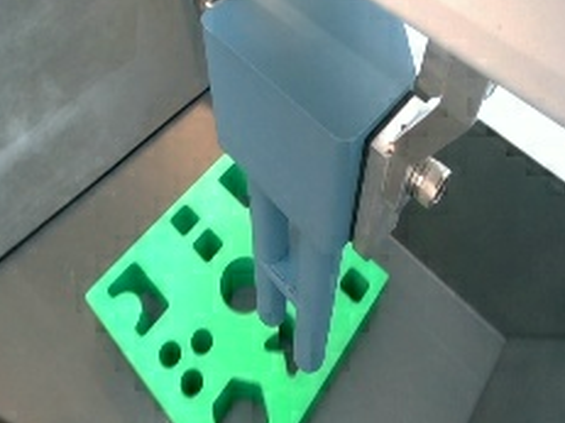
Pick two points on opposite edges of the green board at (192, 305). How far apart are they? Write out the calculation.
Physical size ≈ 23.5 cm
Opposite edges: (123, 256), (317, 396)
Size in pixels = √((317 − 123)² + (396 − 256)²) = 239 px
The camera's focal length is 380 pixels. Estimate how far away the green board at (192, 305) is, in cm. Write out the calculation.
Depth = focal length × physical size / size in pixels = 380 × 23.5 / 239 = 37.4 cm
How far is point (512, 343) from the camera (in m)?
0.43
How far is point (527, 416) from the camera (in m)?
0.36
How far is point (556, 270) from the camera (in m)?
0.37
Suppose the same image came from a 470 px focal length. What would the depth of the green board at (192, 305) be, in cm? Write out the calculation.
Depth = focal length × physical size / size in pixels = 470 × 23.5 / 239 = 46.2 cm
